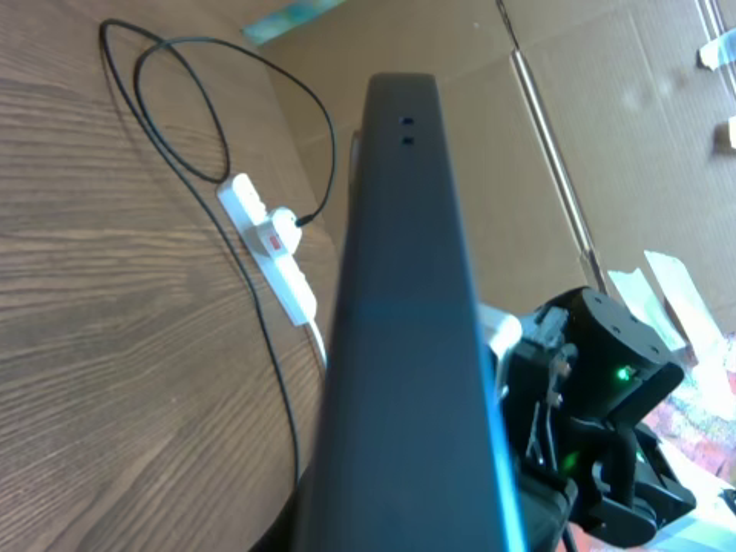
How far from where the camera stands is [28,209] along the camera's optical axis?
0.316 metres

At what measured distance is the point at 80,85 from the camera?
1.351 ft

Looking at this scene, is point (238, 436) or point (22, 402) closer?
point (22, 402)

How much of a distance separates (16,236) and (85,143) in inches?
4.83

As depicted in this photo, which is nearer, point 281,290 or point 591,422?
point 591,422

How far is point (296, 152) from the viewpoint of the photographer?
967mm

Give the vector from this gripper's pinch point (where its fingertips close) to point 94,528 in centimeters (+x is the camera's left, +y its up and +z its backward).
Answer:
(15.6, -11.1, -18.7)

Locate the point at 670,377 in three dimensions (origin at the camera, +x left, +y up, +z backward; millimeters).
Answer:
(-166, -56, -272)

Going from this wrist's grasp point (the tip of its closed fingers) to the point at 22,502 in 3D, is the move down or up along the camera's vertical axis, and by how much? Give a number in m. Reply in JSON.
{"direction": "down", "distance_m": 0.081}

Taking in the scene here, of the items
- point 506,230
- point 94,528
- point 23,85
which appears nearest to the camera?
point 94,528

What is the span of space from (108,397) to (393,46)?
2.650 feet

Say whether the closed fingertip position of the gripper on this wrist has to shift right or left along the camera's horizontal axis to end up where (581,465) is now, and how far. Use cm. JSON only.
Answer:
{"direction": "right", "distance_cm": 12.8}

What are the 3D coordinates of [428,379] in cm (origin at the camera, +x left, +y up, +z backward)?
(-0.7, -1.2, -5.6)

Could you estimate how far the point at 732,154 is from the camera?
0.825 meters

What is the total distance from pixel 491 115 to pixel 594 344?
2.354ft

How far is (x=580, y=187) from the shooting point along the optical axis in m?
0.880

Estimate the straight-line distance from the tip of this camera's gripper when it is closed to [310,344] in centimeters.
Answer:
59.7

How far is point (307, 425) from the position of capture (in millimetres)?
586

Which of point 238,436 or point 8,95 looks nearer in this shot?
point 8,95

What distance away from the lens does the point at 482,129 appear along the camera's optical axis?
0.902 metres

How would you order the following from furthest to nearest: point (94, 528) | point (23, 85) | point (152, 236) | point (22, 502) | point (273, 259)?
point (273, 259)
point (152, 236)
point (23, 85)
point (94, 528)
point (22, 502)

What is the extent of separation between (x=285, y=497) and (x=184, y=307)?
211 millimetres

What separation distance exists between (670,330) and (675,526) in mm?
654

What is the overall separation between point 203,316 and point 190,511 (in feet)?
0.559

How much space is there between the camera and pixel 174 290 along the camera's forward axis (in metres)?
0.435

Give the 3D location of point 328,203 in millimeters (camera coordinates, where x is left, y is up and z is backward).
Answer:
(76, 142, -972)

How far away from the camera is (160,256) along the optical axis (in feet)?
1.420
